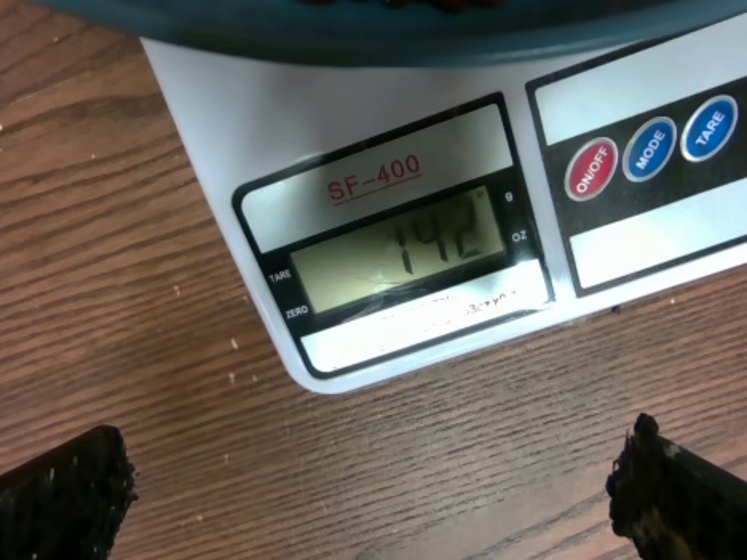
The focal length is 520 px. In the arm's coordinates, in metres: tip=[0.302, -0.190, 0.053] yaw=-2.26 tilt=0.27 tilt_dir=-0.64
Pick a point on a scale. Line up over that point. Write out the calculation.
Scale: at (671, 225)
Where the gripper would land: (382, 365)
Offset right in the picture ≈ 0.073 m
Offset up in the picture ≈ 0.039 m
Picture right, in the arm's axes = (cos(yaw), sin(yaw)) = (cos(-2.26), sin(-2.26)) = (-0.636, -0.772)
Picture up, in the arm's axes = (-sin(yaw), cos(yaw)) = (0.772, -0.636)
Move = offset right × picture right + offset up × picture up = 0.073 × (-0.636, -0.772) + 0.039 × (0.772, -0.636) = (-0.016, -0.081) m
New position = tip + move = (0.302, -0.190) + (-0.016, -0.081) = (0.286, -0.271) m
Length of the move = √((-0.016)² + (-0.081)²) = 0.083 m
Lined up before the move (within 0.02 m)? 0.083 ≥ 0.02, so no
